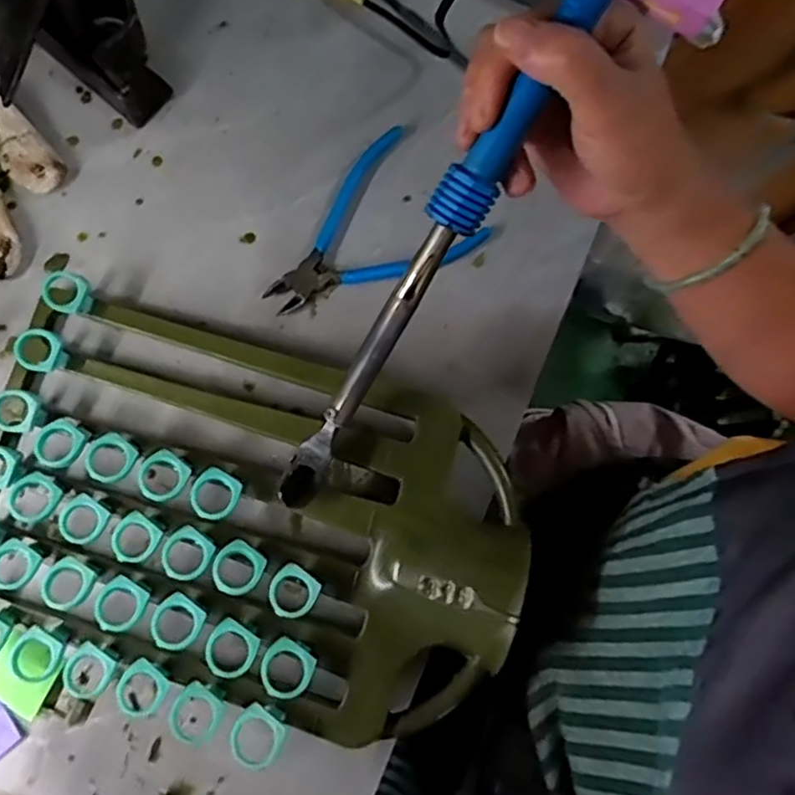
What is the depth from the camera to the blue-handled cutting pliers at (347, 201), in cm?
44.6
